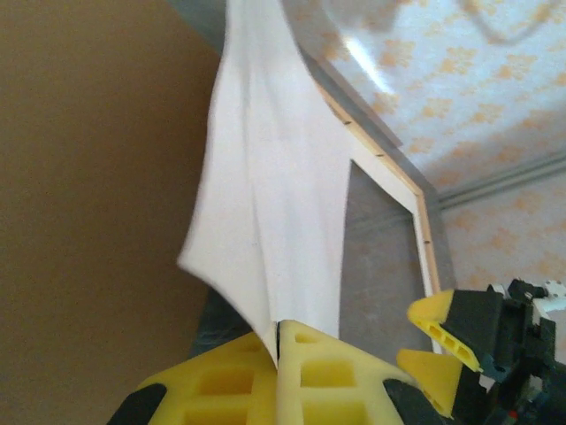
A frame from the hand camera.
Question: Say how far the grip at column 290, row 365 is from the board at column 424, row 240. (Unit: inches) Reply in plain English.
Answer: My estimate is 22.3 inches.

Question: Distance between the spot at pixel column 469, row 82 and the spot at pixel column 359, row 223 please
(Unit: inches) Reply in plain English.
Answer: Roughly 12.6 inches in a straight line.

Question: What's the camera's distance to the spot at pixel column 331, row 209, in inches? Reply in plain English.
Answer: Depth: 15.2 inches.

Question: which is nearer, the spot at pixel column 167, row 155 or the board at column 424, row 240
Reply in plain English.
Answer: It's the spot at pixel column 167, row 155.

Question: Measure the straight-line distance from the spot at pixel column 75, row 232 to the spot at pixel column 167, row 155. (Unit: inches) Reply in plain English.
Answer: ~3.6 inches

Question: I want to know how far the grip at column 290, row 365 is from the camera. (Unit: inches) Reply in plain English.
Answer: It's about 2.7 inches away.

